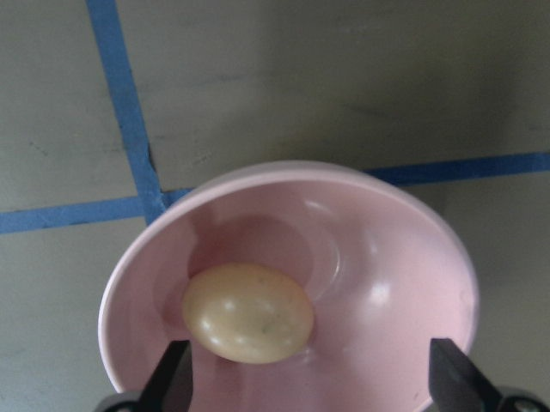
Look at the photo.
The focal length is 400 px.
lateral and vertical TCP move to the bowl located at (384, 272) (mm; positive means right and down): [+36, -26]
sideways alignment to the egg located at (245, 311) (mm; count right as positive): -26
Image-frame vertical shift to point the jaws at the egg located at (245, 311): up
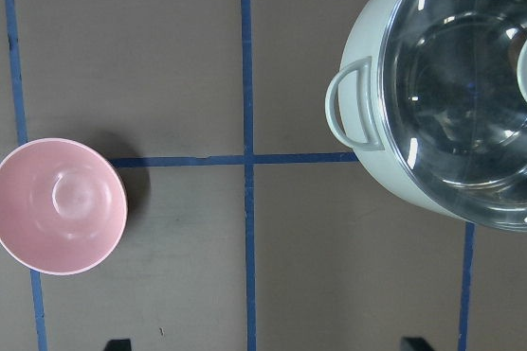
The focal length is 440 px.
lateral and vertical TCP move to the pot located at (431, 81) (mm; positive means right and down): [+177, -133]
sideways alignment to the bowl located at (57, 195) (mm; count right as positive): -196
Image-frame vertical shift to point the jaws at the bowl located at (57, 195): up
